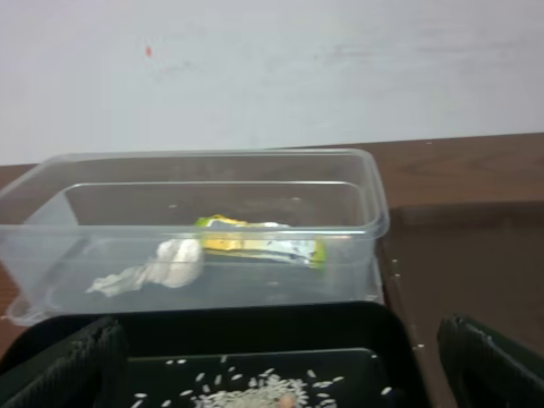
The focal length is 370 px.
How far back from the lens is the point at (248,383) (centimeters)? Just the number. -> 25.7
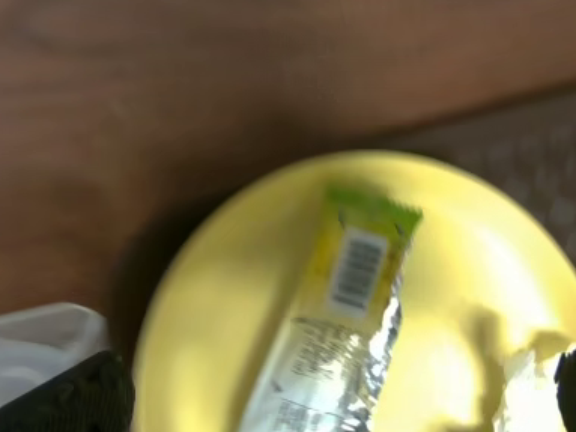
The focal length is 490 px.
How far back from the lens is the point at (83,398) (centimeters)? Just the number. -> 8.3
